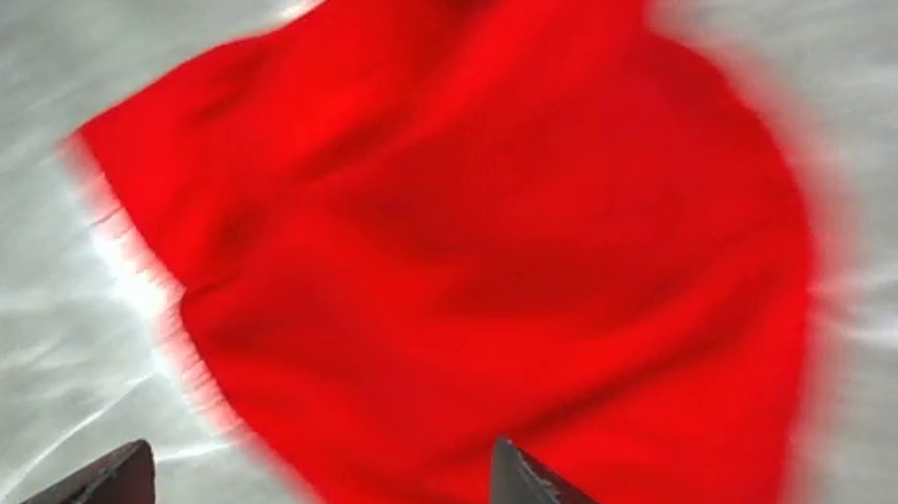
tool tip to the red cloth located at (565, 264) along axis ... 0.15m
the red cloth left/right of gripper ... Right
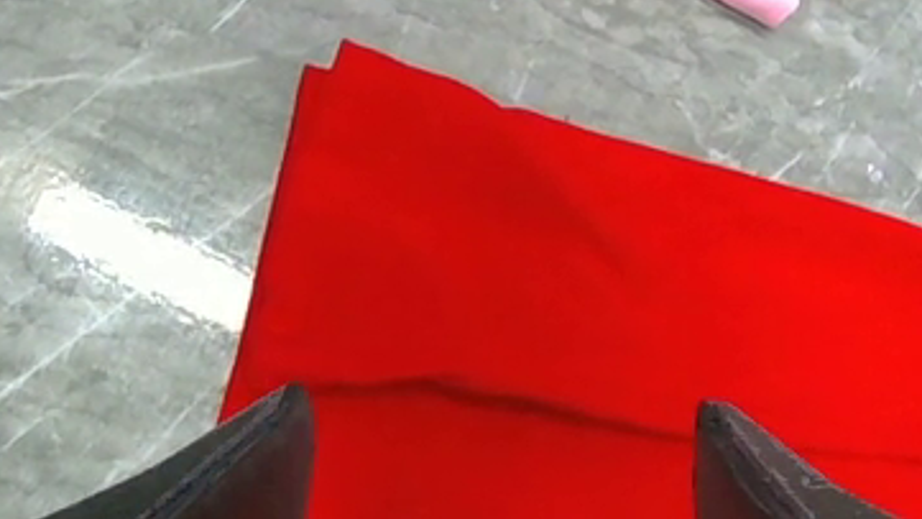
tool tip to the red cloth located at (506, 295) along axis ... 0.13m
